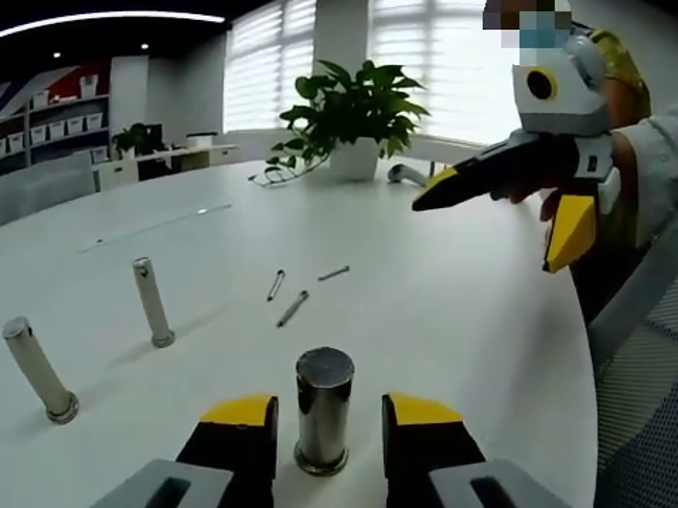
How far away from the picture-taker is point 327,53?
8.131ft

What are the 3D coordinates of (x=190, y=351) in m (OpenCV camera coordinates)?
(-0.100, 0.066, 0.176)

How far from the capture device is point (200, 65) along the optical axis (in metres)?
3.699

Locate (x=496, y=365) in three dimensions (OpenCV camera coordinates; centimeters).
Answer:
(11.1, 7.7, 17.8)

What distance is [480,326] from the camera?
8.73 inches

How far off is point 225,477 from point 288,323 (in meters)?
0.166

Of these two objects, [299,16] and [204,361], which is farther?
[299,16]

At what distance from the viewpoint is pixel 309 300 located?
0.248 metres

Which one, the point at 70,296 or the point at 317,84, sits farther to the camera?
the point at 317,84

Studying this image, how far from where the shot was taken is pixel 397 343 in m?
0.202

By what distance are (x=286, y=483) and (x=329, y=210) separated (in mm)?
455

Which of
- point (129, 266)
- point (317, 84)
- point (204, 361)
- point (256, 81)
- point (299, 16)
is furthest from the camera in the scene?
point (256, 81)

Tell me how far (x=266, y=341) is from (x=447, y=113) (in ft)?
7.895

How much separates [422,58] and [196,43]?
12.893 feet

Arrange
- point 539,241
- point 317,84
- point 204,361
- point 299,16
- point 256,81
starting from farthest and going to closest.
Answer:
point 256,81, point 299,16, point 317,84, point 539,241, point 204,361

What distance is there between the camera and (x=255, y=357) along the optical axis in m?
0.180

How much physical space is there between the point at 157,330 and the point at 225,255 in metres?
0.158

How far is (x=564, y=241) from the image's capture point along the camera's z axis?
11.2cm

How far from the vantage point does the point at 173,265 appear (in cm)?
29.2

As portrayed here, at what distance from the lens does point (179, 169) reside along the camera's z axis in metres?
3.287

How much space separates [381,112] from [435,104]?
1.756 metres

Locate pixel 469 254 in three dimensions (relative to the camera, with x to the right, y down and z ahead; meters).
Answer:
(0.173, -0.001, 0.369)

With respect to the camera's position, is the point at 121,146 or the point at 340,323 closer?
the point at 340,323
